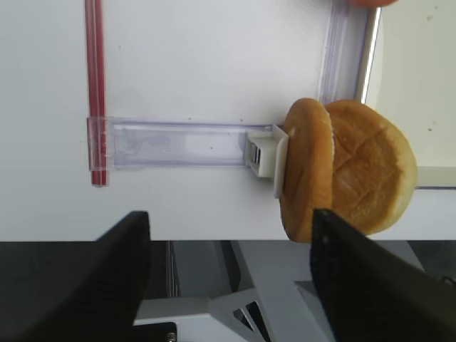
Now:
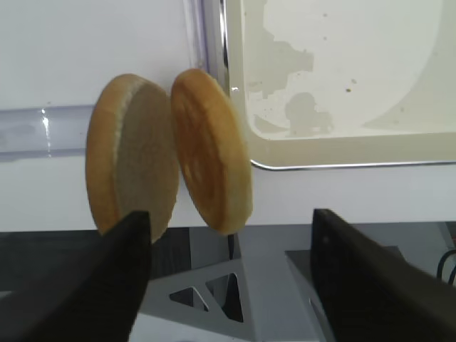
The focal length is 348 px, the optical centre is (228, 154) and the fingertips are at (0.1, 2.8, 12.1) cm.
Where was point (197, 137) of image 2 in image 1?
[357, 151]
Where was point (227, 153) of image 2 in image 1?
[404, 162]
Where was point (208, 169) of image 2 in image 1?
[369, 177]
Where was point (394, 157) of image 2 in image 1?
out of view
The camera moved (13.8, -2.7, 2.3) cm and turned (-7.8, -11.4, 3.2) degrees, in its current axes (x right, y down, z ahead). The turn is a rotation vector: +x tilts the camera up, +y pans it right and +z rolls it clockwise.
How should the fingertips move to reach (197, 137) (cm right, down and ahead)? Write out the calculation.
In image 1: (357, 151)
Lens distortion: small
Without the rotation = (357, 151) rotated by (7.8, 11.4, -3.2) degrees = (444, 90)
Disparity in x = 444 − 197 = 247 px
Pixels from centre = 444 − 228 = 216 px
Depth = (focal length × move right − pixels from centre × move ahead) / disparity = (348 × 13.8 − 216 × 2.3) / 247 = (4802.4 − 496.8) / 247 = 4305.6 / 247 = 17.4 cm
Right of the camera = (x − centre x) × depth / focal length = (197 − 228) × 17.4 / 348 = -1.6 cm
Down from the camera = (y − centre y) × depth / focal length = (137 − 154) × 17.4 / 348 = -0.8 cm
From the fingertips = (right, down, depth) − fingertips = (-1.6, -0.8, 17.4) − (0.1, 2.8, 12.1) = (-1.7, -3.6, 5.3) cm
Would the fingertips close on that exact spot? no
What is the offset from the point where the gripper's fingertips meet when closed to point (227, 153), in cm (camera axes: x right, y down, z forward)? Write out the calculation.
In image 1: (404, 162)
Lens distortion: small
Without the rotation = (404, 162) rotated by (7.8, 11.4, -3.2) degrees = (503, 99)
Disparity in x = 503 − 227 = 276 px
Pixels from centre = 503 − 228 = 275 px
Depth = (focal length × move right − pixels from centre × move ahead) / disparity = (348 × 13.8 − 275 × 2.3) / 276 = (4802.4 − 632.5) / 276 = 4169.9 / 276 = 15.1 cm
Right of the camera = (x − centre x) × depth / focal length = (227 − 228) × 15.1 / 348 = 0.0 cm
Down from the camera = (y − centre y) × depth / focal length = (153 − 154) × 15.1 / 348 = 0.0 cm
From the fingertips = (right, down, depth) − fingertips = (0.0, 0.0, 15.1) − (0.1, 2.8, 12.1) = (-0.1, -2.8, 3.0) cm
Would the fingertips close on that exact spot? no
